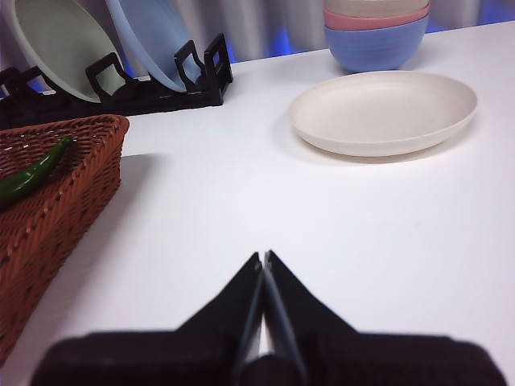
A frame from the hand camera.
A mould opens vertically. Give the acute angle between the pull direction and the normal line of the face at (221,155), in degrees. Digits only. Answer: 0
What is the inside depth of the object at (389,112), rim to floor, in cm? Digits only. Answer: 2.5
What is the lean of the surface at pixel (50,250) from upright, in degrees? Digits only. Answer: 21
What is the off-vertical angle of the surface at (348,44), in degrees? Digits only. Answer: 16
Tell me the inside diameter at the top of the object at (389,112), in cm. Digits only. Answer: 19.1
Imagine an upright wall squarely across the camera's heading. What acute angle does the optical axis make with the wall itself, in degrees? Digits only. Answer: 56
